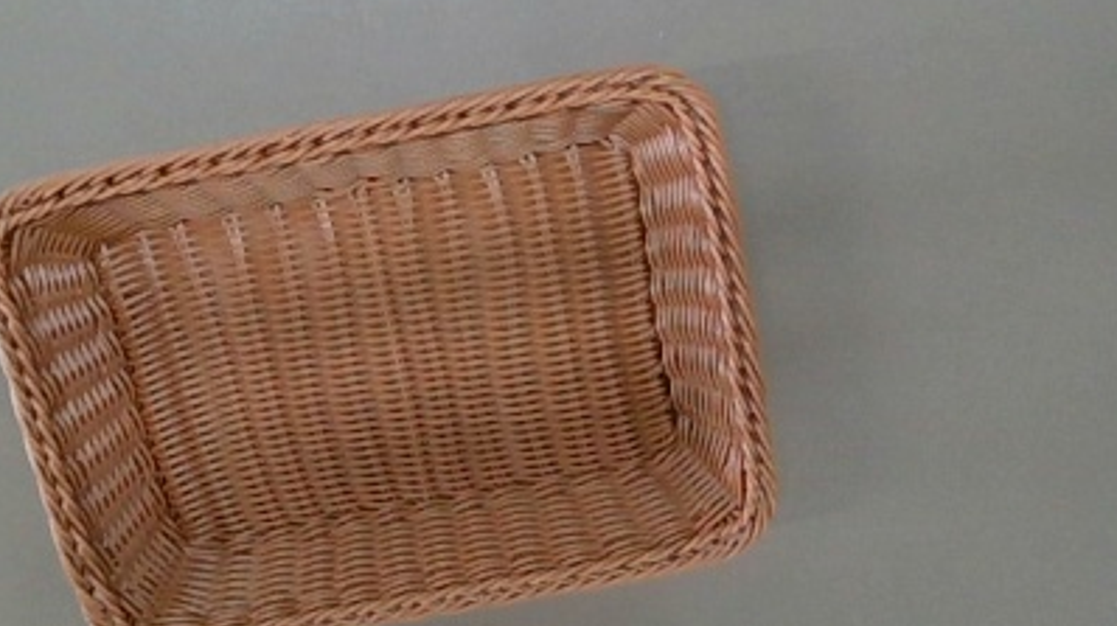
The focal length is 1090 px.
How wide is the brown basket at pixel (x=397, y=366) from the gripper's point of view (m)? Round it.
Around 0.24 meters
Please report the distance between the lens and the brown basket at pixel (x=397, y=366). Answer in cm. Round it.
Around 56 centimeters
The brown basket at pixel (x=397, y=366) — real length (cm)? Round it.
Around 34 centimeters
